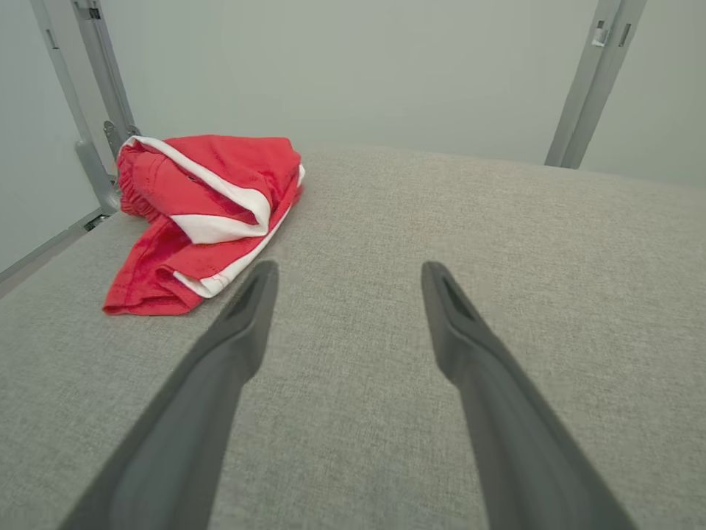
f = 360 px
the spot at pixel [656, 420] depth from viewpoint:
18.0 cm
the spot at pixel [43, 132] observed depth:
67.6 cm
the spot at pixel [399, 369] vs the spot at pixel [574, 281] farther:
the spot at pixel [574, 281]
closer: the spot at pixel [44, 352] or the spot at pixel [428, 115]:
the spot at pixel [44, 352]
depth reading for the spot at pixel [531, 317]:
22.6 cm
